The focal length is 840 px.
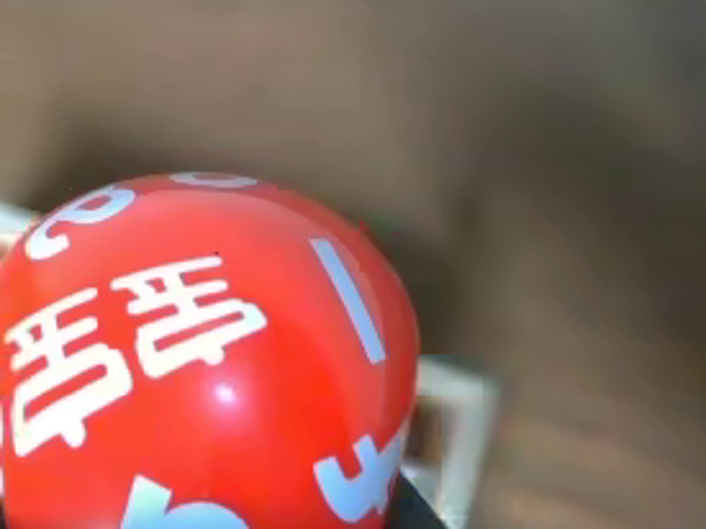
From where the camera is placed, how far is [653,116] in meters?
0.35

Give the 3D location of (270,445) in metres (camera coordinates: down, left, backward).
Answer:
(0.015, 0.007, -0.070)

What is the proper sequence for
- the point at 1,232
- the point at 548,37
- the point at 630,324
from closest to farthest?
the point at 1,232 → the point at 630,324 → the point at 548,37

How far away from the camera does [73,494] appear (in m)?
0.07

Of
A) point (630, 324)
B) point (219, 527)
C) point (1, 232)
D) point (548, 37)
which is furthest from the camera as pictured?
point (548, 37)

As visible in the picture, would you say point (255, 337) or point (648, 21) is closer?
point (255, 337)

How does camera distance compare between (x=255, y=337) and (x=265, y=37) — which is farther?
(x=265, y=37)

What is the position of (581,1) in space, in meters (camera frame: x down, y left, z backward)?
(-0.109, -0.092, -0.360)

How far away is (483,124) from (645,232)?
7.2 cm

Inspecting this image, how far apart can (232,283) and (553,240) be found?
0.903ft

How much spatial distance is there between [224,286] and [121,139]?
0.28 metres

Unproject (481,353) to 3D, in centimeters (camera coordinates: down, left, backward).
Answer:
(3.2, -4.5, -32.7)

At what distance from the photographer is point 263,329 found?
0.07m

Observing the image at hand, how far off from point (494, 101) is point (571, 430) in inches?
5.06

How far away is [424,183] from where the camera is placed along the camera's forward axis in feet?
1.11

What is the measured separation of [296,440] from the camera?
7.1cm

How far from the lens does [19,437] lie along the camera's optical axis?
71mm

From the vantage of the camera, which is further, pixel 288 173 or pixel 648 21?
pixel 648 21

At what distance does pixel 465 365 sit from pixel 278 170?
0.10 m

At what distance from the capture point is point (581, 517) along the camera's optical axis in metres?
0.32

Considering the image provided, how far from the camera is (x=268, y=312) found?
75 mm

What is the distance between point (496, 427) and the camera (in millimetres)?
321
